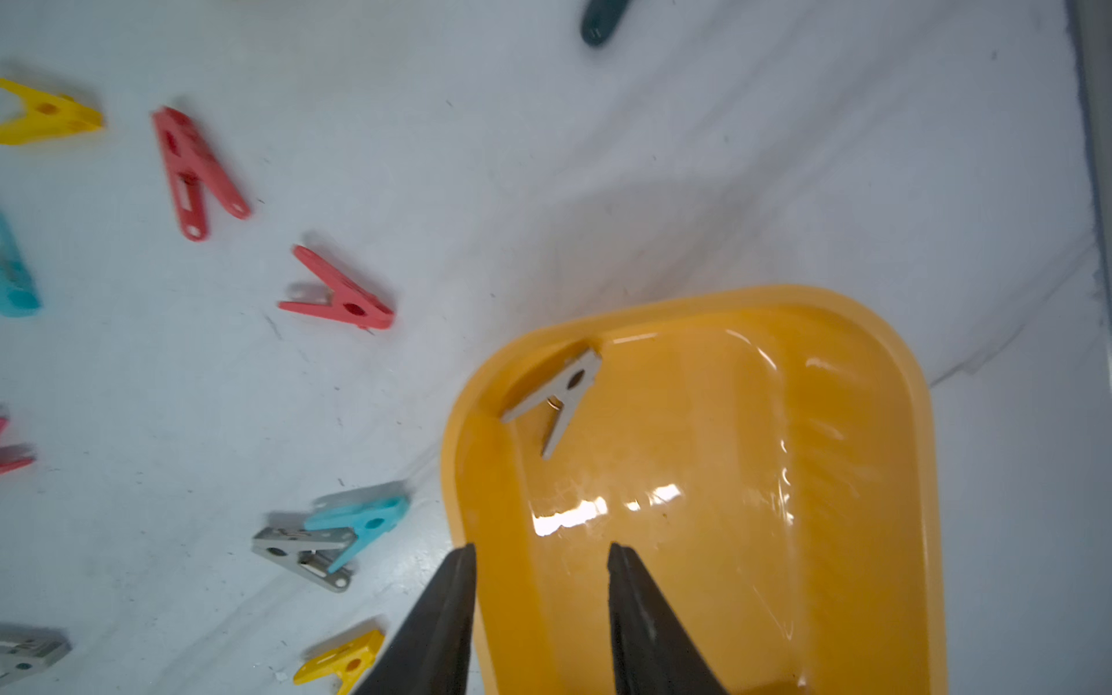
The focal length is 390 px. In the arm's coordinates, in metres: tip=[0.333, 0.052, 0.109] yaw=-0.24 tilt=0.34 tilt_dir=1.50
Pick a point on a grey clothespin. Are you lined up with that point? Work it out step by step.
Grey clothespin: at (565, 389)
Going straight down, the gripper lands at: (557, 433)
Offset right in the picture ≈ 0.004 m
Offset up in the picture ≈ 0.023 m
Picture right, in the arm's axes = (cos(yaw), sin(yaw)) = (cos(-0.24), sin(-0.24)) = (0.971, -0.238)
Picture up, in the arm's axes = (-sin(yaw), cos(yaw)) = (0.238, 0.971)
Move = offset right × picture right + offset up × picture up = 0.004 × (0.971, -0.238) + 0.023 × (0.238, 0.971) = (0.009, 0.021) m
New position = tip + move = (0.333, 0.052) + (0.009, 0.021) = (0.342, 0.073) m
Length of the move = √(0.009² + 0.021²) = 0.023 m
Lined up (within 0.02 m)? 0.023 ≥ 0.02, so no
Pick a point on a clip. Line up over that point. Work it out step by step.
Clip: at (349, 659)
Going straight down, the gripper lands at: (557, 433)
Offset right in the picture ≈ -0.113 m
Offset up in the picture ≈ -0.126 m
Picture right, in the arm's axes = (cos(yaw), sin(yaw)) = (cos(-0.24), sin(-0.24)) = (0.971, -0.238)
Picture up, in the arm's axes = (-sin(yaw), cos(yaw)) = (0.238, 0.971)
Move = offset right × picture right + offset up × picture up = -0.113 × (0.971, -0.238) + (-0.126) × (0.238, 0.971) = (-0.140, -0.095) m
New position = tip + move = (0.333, 0.052) + (-0.140, -0.095) = (0.193, -0.043) m
Length of the move = √((-0.140)² + (-0.095)²) = 0.169 m
Already lined up (within 0.02 m)? 0.169 ≥ 0.02, so no
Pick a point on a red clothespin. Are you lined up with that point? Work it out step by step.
Red clothespin: at (191, 163)
Going straight down, the gripper lands at: (557, 433)
Offset right in the picture ≈ -0.173 m
Offset up in the picture ≈ 0.117 m
Picture right, in the arm's axes = (cos(yaw), sin(yaw)) = (cos(-0.24), sin(-0.24)) = (0.971, -0.238)
Picture up, in the arm's axes = (-sin(yaw), cos(yaw)) = (0.238, 0.971)
Move = offset right × picture right + offset up × picture up = -0.173 × (0.971, -0.238) + 0.117 × (0.238, 0.971) = (-0.140, 0.155) m
New position = tip + move = (0.333, 0.052) + (-0.140, 0.155) = (0.193, 0.207) m
Length of the move = √((-0.140)² + 0.155²) = 0.209 m
Lined up (within 0.02 m)? 0.209 ≥ 0.02, so no
